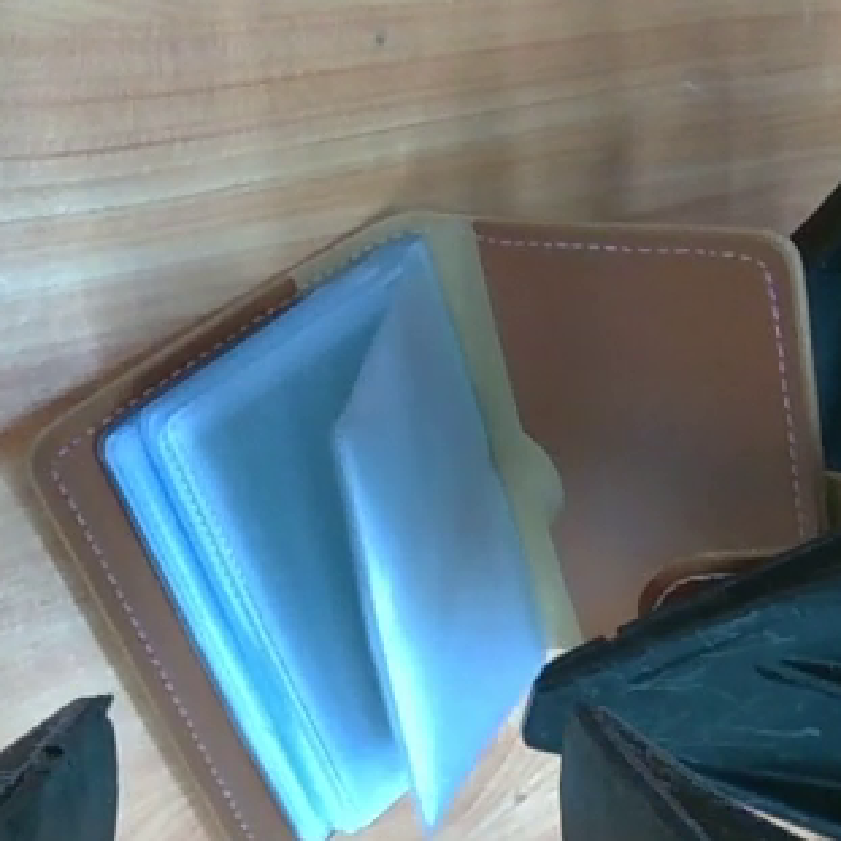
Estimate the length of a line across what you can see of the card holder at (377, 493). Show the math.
True size ~ 12.4 cm
Edge pixels: (138, 679), (799, 283)
Size in pixels = sqrt((799 - 138)**2 + (679 - 283)**2) = 771 px
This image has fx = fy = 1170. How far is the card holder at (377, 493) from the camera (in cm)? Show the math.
Depth = focal length * true size / size in pixels = 1170 * 12.4 / 771 = 18.8 cm
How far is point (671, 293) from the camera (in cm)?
18.8
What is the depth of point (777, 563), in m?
0.163
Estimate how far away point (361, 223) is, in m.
0.209
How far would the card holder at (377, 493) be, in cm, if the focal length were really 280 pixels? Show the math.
Depth = focal length * true size / size in pixels = 280 * 12.4 / 771 = 4.5 cm
